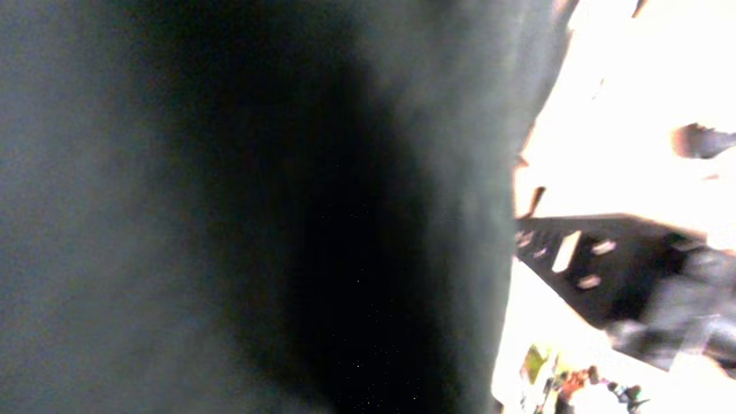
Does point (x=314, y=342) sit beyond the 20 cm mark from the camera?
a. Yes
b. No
b
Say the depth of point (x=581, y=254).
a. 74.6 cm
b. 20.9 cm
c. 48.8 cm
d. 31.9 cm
b
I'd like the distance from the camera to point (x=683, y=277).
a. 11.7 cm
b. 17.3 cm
b
